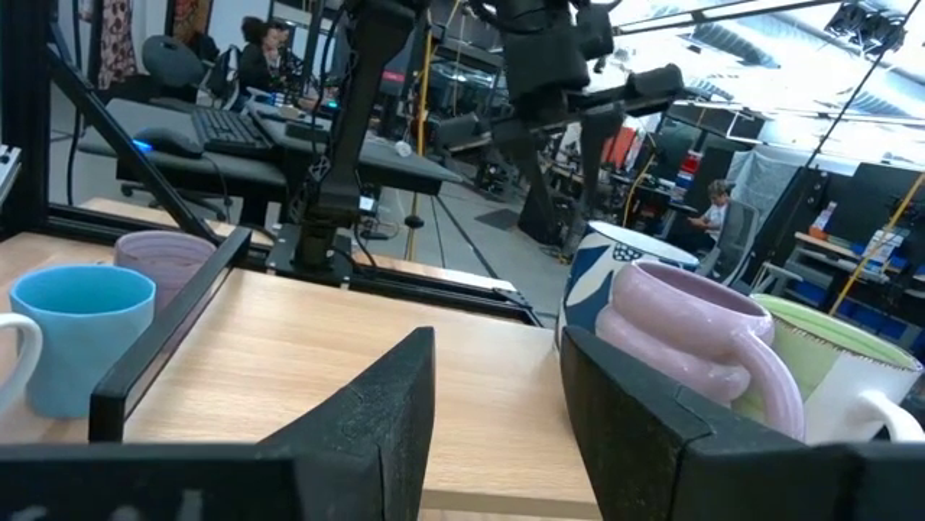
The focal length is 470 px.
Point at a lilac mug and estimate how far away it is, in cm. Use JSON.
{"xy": [675, 319], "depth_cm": 23.3}
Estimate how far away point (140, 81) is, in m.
2.979
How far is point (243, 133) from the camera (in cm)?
109.0
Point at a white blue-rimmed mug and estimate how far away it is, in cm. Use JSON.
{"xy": [612, 246], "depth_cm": 31.1}
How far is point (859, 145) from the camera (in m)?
4.021
